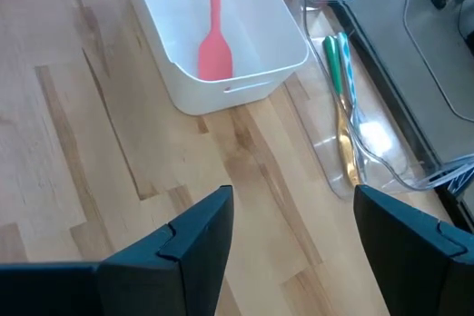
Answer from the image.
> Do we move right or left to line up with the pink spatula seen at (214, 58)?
left
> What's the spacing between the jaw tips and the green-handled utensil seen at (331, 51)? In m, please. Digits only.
0.363
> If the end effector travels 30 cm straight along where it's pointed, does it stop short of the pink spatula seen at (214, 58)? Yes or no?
no
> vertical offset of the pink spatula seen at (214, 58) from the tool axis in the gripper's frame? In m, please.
up 0.036
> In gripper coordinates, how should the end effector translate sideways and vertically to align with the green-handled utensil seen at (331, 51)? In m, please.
right 0.073, then up 0.039
